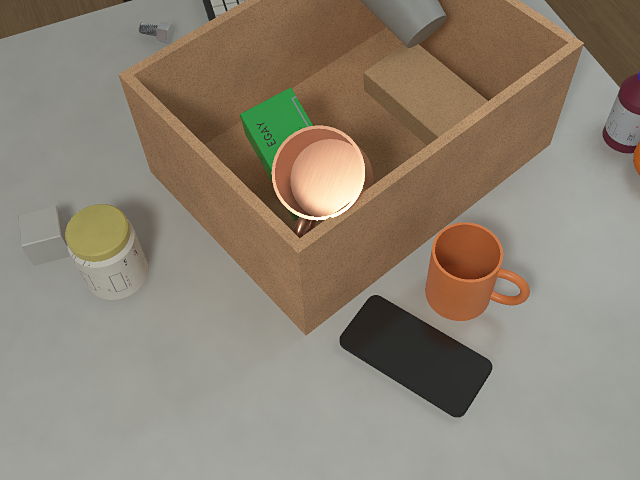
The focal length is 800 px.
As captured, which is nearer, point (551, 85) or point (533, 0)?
point (551, 85)

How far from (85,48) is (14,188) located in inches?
9.70

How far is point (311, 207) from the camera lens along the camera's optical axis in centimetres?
82.3

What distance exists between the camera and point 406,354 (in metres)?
0.844

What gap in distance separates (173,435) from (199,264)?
20.2 cm

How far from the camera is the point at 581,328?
0.864 m

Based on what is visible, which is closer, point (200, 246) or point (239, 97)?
point (200, 246)

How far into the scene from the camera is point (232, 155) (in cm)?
100.3

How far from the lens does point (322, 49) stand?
3.449 ft

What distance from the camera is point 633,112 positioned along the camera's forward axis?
0.935 meters

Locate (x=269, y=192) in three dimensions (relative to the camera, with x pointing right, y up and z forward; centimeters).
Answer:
(-6.1, 5.8, 97.0)

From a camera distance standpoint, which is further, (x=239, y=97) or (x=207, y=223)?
(x=239, y=97)

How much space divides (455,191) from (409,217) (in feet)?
0.247

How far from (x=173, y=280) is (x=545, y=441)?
1.430 feet

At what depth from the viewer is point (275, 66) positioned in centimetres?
100.7

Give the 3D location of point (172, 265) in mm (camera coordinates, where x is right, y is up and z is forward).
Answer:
(-170, -29, 921)

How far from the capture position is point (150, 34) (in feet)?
3.656
